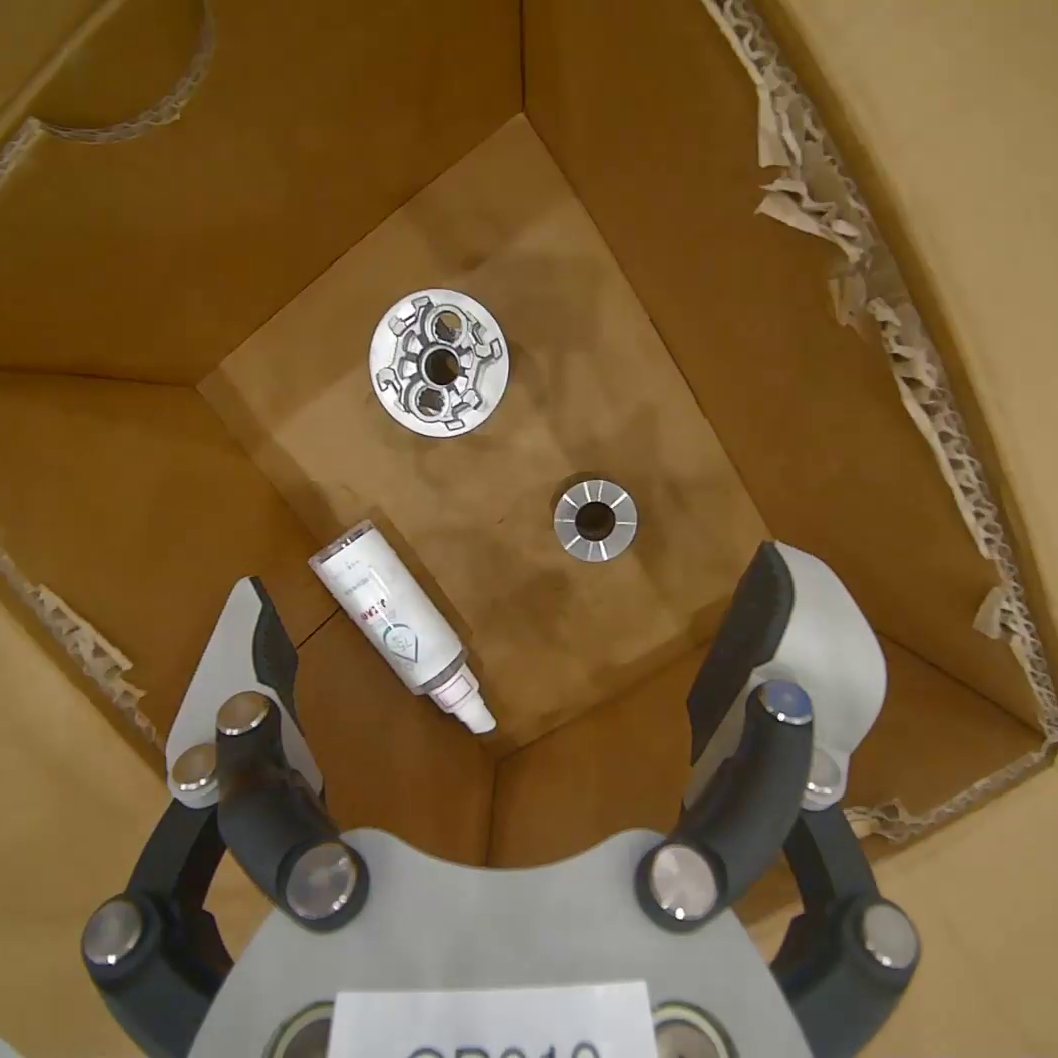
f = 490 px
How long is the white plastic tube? I'd guess 0.138 metres.
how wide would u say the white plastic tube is I'd say 0.037 metres.
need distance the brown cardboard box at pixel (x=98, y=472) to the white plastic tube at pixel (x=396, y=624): Approximately 0.142 metres.
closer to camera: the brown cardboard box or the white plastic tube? The brown cardboard box.
